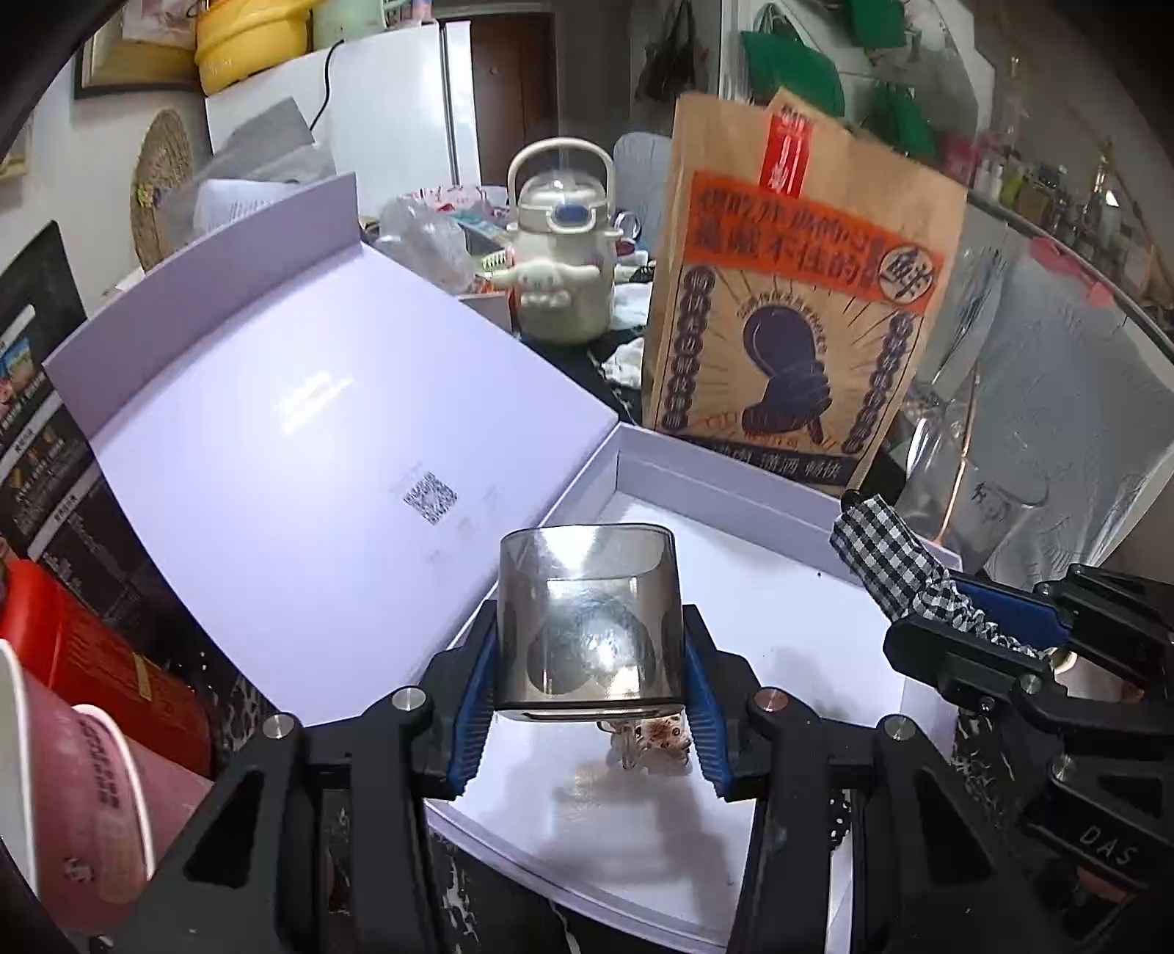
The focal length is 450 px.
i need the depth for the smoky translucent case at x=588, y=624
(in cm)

About 9.4 centimeters

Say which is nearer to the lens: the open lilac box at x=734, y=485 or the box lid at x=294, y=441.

The box lid

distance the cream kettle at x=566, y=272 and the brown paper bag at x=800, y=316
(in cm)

About 21.3 centimeters

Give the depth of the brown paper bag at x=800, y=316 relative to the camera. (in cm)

About 19.5 centimeters

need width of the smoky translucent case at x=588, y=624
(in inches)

About 1.6 inches

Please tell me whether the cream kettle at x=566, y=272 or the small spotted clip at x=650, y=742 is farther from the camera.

The cream kettle

